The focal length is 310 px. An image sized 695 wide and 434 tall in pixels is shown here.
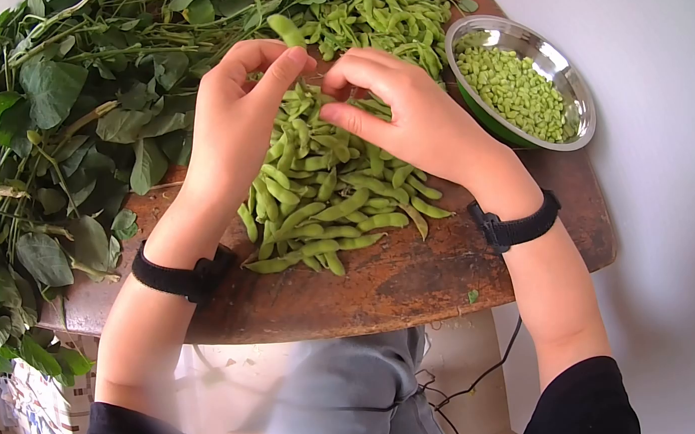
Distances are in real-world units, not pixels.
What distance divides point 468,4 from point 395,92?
17.25 inches

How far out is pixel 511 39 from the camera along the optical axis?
0.328 m

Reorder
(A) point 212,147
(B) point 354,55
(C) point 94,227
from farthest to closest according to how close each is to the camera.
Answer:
1. (C) point 94,227
2. (B) point 354,55
3. (A) point 212,147

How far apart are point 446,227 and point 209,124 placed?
238 millimetres

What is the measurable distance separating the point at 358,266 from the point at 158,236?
0.179 meters

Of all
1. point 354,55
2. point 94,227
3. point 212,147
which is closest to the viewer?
point 212,147

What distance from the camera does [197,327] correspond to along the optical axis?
0.265 m

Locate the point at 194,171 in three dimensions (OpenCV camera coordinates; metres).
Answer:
(-0.097, -0.028, 0.178)

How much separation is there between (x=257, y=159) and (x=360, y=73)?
8.9 cm

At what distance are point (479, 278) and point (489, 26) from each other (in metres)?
0.312

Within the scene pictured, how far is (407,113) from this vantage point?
19.1 cm

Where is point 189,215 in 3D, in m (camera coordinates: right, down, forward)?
(-0.100, 0.000, 0.178)

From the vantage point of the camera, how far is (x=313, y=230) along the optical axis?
27.4 centimetres

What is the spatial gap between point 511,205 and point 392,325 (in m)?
0.149

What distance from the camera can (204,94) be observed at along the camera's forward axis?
17.4cm

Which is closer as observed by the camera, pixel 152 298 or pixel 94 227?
pixel 152 298

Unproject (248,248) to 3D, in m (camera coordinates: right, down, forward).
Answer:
(-0.096, 0.031, 0.289)

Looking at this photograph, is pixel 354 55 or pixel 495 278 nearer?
pixel 354 55

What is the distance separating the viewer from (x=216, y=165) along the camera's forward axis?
0.575 ft

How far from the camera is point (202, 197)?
17.7 centimetres

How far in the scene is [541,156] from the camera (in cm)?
34.2

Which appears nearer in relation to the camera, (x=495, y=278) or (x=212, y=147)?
(x=212, y=147)

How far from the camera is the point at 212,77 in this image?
0.173 m
